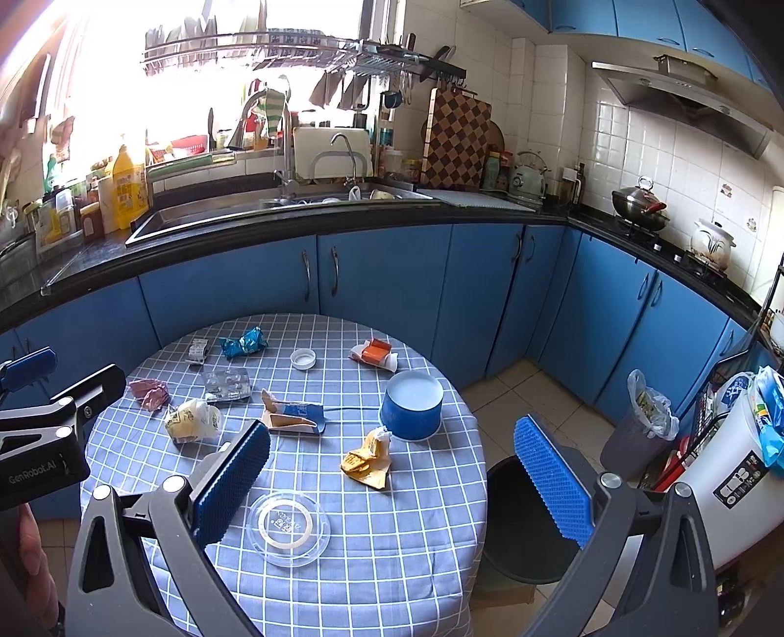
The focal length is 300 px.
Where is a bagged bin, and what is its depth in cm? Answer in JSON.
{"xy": [642, 427], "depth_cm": 74.5}
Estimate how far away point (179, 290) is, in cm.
45.6
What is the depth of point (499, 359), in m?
1.29
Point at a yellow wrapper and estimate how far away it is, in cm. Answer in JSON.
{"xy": [367, 458], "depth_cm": 31.1}
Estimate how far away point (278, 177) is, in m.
0.82
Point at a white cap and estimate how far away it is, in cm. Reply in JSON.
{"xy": [303, 358], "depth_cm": 46.0}
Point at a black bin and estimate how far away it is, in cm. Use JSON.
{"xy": [529, 520], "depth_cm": 47.9}
